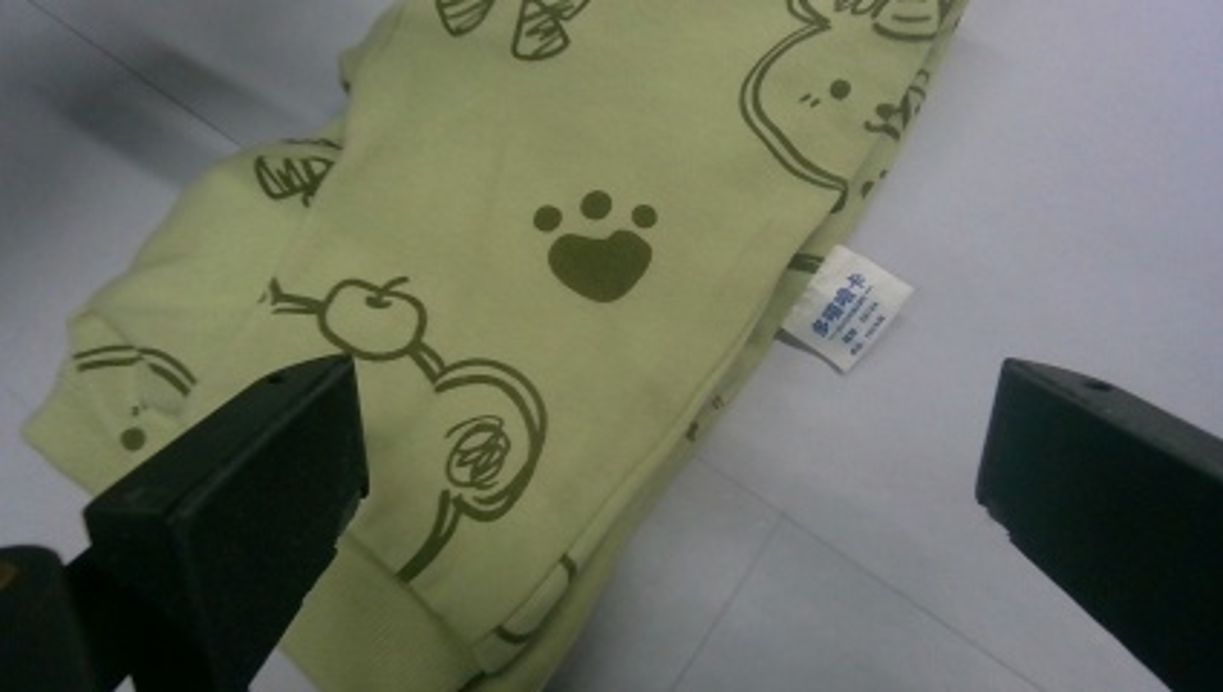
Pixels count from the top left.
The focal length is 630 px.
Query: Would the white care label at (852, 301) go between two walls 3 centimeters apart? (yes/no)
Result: yes
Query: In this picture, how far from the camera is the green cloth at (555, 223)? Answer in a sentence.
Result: The camera sees the green cloth at (555, 223) at a depth of 14.6 centimeters.
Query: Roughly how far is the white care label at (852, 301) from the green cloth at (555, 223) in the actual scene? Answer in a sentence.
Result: Between the white care label at (852, 301) and the green cloth at (555, 223), the distance is 7.3 centimeters.
